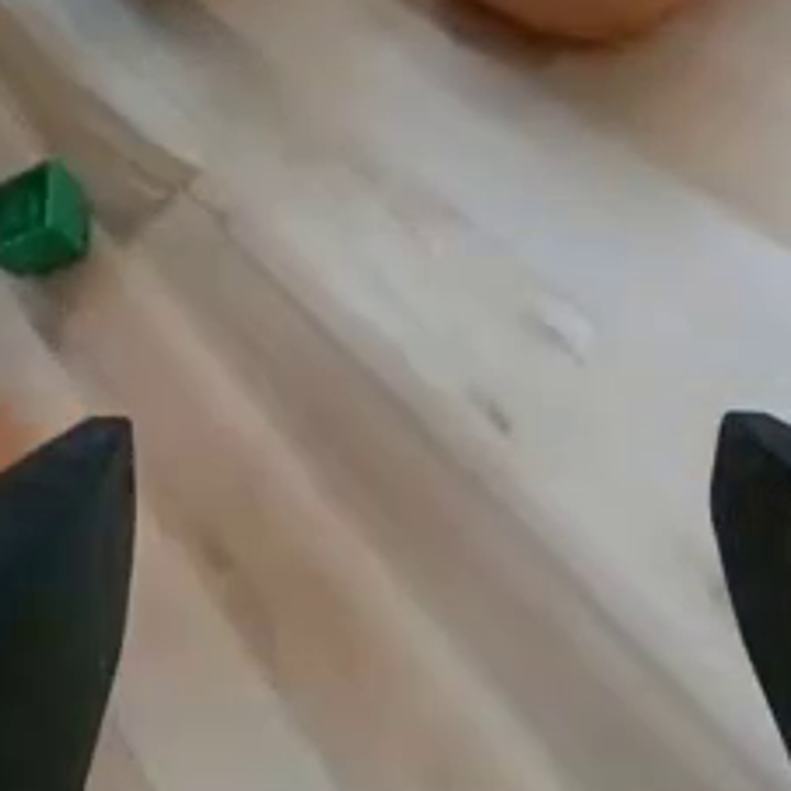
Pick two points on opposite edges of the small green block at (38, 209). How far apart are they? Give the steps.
Actual span: about 4.1 cm
Opposite edges: (38, 166), (38, 274)
Span in the image = 274 - 166 = 108 px
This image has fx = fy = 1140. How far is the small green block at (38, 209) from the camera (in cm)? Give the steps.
Distance from the camera = focal length * actual span / span in the image = 1140 * 4.1 / 108 = 43.3 cm
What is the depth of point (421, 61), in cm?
37.9
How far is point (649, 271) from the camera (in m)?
0.302
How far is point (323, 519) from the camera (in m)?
0.318
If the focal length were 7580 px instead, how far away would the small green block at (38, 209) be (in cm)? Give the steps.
Distance from the camera = focal length * actual span / span in the image = 7580 * 4.1 / 108 = 287.8 cm
